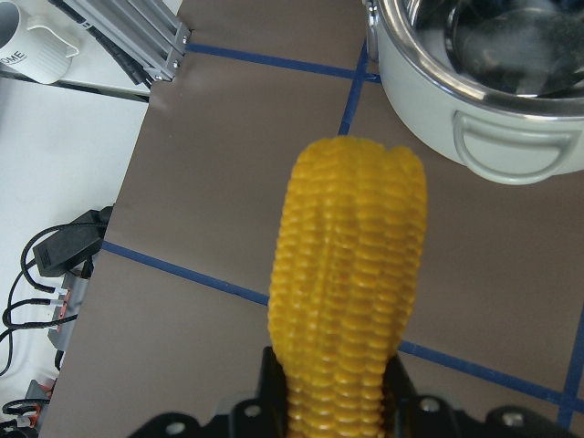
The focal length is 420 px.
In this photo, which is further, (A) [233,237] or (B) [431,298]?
(A) [233,237]

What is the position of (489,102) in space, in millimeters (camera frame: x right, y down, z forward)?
(118, -70, 257)

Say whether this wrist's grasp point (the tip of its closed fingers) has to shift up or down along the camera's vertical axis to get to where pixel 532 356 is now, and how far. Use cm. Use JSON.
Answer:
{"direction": "down", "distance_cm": 5.5}

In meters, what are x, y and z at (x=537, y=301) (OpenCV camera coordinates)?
(0.201, 0.069, 0.351)

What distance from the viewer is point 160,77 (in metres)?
0.49

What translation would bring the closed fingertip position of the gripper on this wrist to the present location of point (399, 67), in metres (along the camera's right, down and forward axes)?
(0.060, -0.164, 0.133)

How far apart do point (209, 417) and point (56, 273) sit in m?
0.30

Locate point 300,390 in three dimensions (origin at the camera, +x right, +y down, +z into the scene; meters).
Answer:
(0.001, 0.053, 0.131)

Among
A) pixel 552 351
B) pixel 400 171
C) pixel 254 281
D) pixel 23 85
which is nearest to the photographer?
pixel 400 171

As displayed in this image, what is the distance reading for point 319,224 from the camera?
0.14 m

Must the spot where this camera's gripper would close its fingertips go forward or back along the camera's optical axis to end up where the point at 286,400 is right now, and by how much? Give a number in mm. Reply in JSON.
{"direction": "back", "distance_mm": 28}

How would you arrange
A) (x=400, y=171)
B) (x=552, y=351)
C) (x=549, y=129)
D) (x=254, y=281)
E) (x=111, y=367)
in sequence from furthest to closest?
(x=111, y=367)
(x=254, y=281)
(x=552, y=351)
(x=549, y=129)
(x=400, y=171)

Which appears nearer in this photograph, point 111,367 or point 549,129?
point 549,129

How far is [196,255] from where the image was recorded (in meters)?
0.45

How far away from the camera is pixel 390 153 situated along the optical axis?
0.489 feet

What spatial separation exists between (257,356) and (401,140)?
0.25 metres

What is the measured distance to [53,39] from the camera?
601 mm

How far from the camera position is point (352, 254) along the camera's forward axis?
0.436 ft

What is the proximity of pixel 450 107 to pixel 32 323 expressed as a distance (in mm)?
550

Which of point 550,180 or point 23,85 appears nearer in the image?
point 550,180

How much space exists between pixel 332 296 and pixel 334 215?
25 millimetres

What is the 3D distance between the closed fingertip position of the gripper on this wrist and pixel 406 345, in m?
0.24

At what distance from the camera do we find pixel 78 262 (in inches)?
21.60

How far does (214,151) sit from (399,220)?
0.36 metres

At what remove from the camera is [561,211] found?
357 millimetres

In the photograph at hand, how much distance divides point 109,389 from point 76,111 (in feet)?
1.31

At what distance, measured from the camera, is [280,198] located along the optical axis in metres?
0.43
